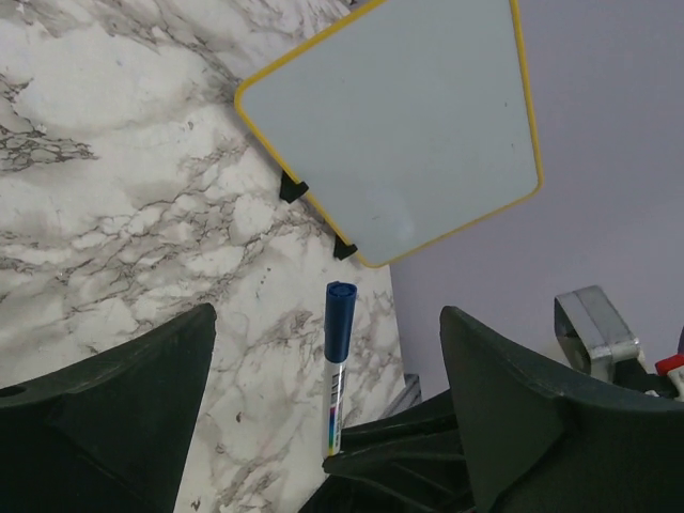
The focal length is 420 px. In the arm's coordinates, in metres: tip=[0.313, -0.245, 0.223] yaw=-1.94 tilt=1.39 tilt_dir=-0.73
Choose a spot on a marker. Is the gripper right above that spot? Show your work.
Marker: at (340, 294)
Spot straight below the gripper: (13, 343)
Error right in the image ≈ 0.008 m
Error up in the image ≈ 0.008 m
Image right, in the arm's axes = (cos(yaw), sin(yaw)) = (cos(-1.94), sin(-1.94)) = (-0.361, -0.933)
Image up, in the arm's axes = (-sin(yaw), cos(yaw)) = (0.933, -0.361)
Move = error right · image right + error up · image up = 0.008 · (-0.361, -0.933) + 0.008 · (0.933, -0.361) = (0.005, -0.010) m
Goal = tip + move = (0.313, -0.245) + (0.005, -0.010) = (0.318, -0.255) m
Distance to move = √(0.005² + (-0.010)²) = 0.011 m
Lined up (within 0.02 m)? 0.011 < 0.02, so yes
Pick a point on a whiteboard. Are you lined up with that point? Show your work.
Whiteboard: at (400, 112)
Spot straight below the gripper: (13, 343)
Error right in the image ≈ 0.241 m
Error up in the image ≈ 0.259 m
Image right, in the arm's axes = (cos(yaw), sin(yaw)) = (cos(-1.94), sin(-1.94)) = (-0.361, -0.933)
Image up, in the arm's axes = (-sin(yaw), cos(yaw)) = (0.933, -0.361)
Move = error right · image right + error up · image up = 0.241 · (-0.361, -0.933) + 0.259 · (0.933, -0.361) = (0.155, -0.318) m
Goal = tip + move = (0.313, -0.245) + (0.155, -0.318) = (0.468, -0.563) m
Distance to move = √(0.155² + (-0.318)²) = 0.354 m
Lined up (within 0.02 m)? 0.354 ≥ 0.02, so no
